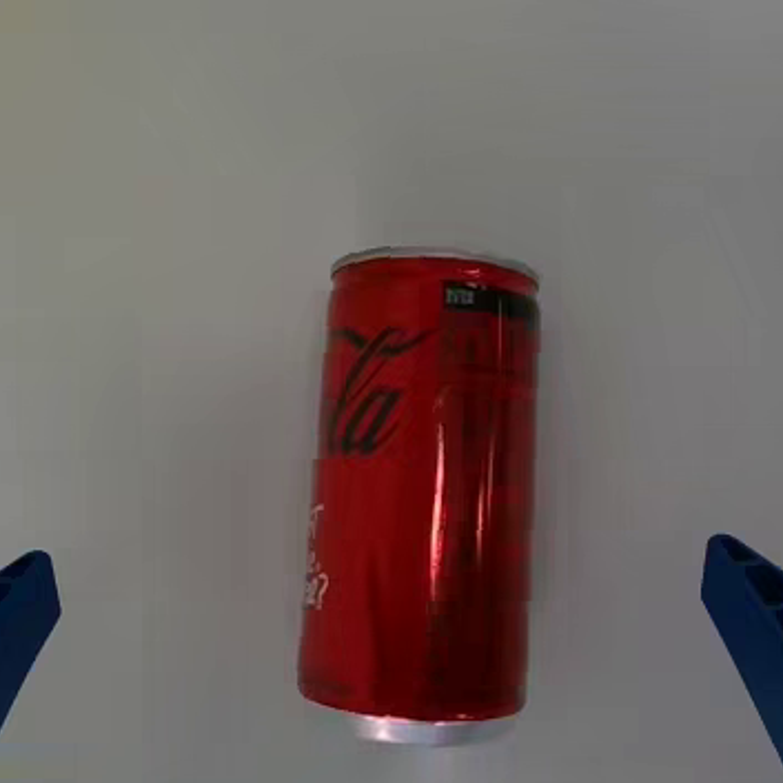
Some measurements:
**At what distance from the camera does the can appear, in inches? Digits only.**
7.4

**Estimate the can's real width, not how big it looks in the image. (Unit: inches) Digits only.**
2.0

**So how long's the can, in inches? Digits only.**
3.9

